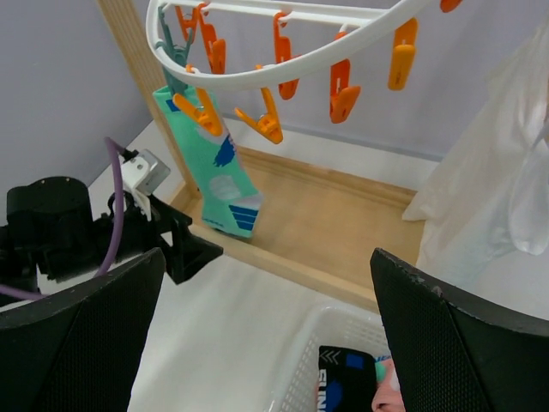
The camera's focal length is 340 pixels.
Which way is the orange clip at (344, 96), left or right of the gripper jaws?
right
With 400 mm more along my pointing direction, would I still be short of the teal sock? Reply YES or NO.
NO
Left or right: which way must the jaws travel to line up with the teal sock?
left
